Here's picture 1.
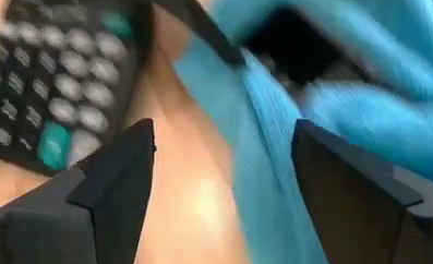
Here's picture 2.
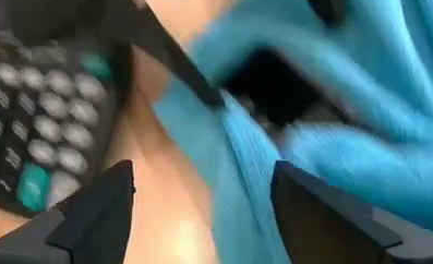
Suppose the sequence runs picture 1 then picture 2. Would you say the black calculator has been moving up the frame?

no

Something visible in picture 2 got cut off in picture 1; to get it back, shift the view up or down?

up

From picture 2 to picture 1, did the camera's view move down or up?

down

